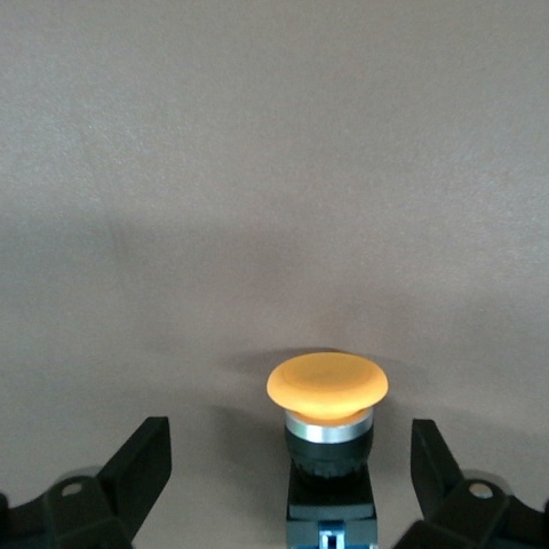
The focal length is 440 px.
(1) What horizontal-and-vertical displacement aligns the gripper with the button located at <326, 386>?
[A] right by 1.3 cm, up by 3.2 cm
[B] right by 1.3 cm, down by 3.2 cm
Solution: [A] right by 1.3 cm, up by 3.2 cm
